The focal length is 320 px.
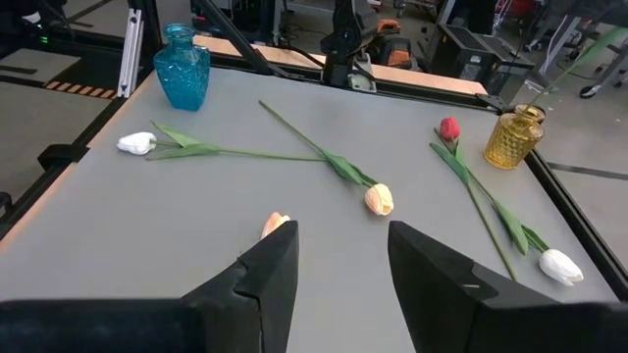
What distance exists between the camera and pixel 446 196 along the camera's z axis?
18.90 inches

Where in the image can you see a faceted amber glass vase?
[513, 138]

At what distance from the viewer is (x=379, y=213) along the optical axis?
41.4 centimetres

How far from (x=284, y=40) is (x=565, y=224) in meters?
2.627

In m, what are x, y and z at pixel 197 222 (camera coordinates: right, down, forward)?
(-0.142, 0.053, 0.379)

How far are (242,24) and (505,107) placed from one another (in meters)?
2.464

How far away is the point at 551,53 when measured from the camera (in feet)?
10.109

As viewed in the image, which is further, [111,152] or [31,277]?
[111,152]

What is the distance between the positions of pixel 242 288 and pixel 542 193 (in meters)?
0.601

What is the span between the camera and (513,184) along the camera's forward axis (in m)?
0.525

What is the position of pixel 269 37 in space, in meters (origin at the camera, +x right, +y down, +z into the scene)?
(-0.380, -1.145, 2.574)

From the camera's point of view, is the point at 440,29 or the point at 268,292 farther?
the point at 440,29

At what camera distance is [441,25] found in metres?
2.296

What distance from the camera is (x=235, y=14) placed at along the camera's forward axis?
258.9cm

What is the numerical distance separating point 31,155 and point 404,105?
1702mm

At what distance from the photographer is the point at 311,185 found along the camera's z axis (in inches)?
17.76

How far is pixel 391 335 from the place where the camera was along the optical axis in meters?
0.318

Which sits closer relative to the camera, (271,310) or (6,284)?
(271,310)
